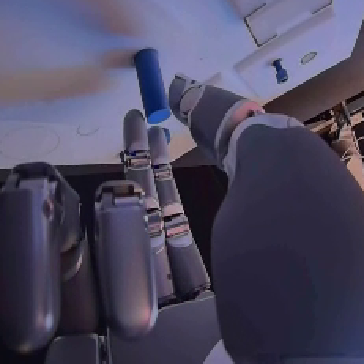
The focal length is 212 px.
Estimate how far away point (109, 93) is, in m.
0.164
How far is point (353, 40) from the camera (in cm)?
23.4
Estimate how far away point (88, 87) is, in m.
0.144
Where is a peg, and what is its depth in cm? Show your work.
Location: (150, 87)
Endpoints: (143, 49), (160, 122)
Size in pixels = √((160 - 143)² + (122 - 49)²) = 75 px
Real size ≈ 4.3 cm
Depth = focal length × real size / size in pixels = 212 × 4.3 / 75 = 12.2 cm
